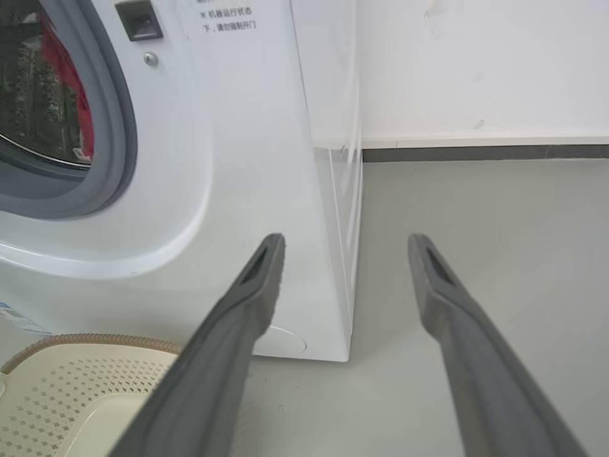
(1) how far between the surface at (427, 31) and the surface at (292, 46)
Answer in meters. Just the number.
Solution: 0.630
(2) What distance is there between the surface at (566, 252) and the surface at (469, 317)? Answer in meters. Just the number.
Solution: 0.683
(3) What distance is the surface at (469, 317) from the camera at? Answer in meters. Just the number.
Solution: 0.071
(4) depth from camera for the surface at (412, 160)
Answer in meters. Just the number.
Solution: 0.863
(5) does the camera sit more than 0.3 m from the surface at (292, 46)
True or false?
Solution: false
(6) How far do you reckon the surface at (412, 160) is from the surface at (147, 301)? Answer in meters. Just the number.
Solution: 0.736
